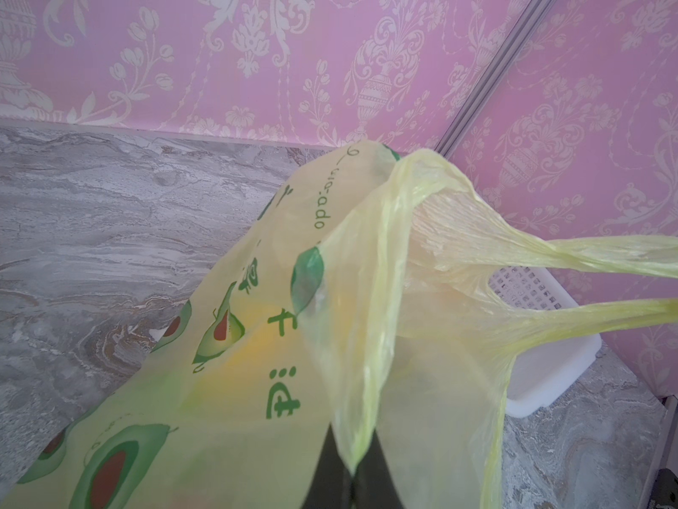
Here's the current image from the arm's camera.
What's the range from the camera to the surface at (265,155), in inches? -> about 20.6 in
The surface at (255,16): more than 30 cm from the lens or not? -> yes
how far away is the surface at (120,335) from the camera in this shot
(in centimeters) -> about 27.3 cm
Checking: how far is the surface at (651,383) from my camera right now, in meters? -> about 0.554 m
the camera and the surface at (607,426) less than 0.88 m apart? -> yes
